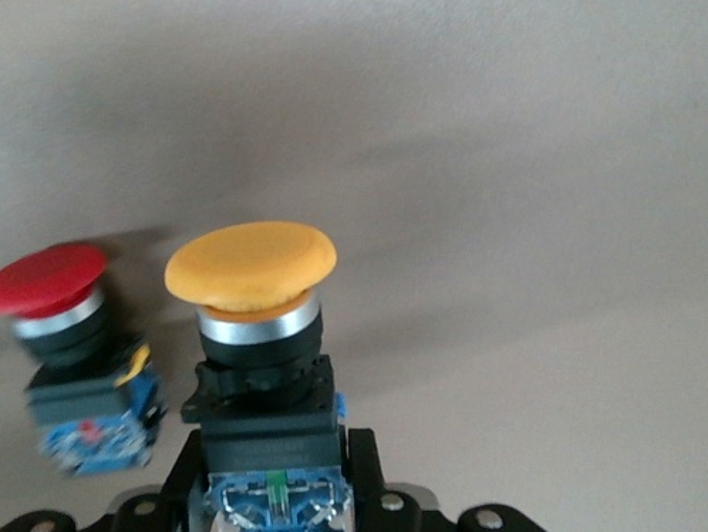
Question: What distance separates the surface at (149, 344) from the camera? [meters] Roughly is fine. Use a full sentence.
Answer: Judging by eye, the surface at (149, 344) is 0.21 m from the camera.

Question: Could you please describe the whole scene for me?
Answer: Two push-button switches, one with a yellow top and one with a red top, stand out against a plain greyish-beige surface. Both have silver collars, dark bodies and translucent blue parts at their bases. Black gripper parts with metal screws are visible along the bottom, around the yellow one.

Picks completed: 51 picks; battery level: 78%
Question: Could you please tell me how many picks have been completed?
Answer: 51 picks

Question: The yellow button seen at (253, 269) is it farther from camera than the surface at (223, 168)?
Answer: no

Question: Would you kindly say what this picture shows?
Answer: The picture shows a yellow push button and a red push button against a plain pale surface, with black gripper parts at the bottom edge.

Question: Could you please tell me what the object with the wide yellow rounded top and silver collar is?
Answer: It is a mushroom-head push button.

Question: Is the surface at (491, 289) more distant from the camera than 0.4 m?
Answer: no

